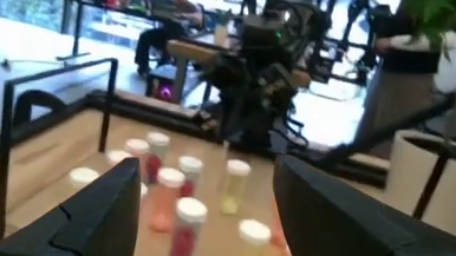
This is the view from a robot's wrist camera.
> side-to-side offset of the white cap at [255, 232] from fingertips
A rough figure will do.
Close to 2 in right.
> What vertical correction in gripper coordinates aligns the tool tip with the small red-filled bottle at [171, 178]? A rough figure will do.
Move the gripper 5 in down.
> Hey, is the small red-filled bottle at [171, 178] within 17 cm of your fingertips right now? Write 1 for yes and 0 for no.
0
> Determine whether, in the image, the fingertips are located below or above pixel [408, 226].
The fingertips appear above pixel [408, 226] in the image.
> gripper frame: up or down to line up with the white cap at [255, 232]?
It's down in the gripper's frame.
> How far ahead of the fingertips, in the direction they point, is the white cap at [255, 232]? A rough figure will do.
About 6 in.
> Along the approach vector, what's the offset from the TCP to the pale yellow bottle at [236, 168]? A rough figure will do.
Roughly 11 in.
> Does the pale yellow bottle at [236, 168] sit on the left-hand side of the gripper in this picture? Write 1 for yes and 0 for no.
0
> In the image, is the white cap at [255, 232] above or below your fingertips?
The white cap at [255, 232] appears below the fingertips in the image.
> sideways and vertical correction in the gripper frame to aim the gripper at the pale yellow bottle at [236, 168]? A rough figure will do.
Go 2 in right and 6 in down.
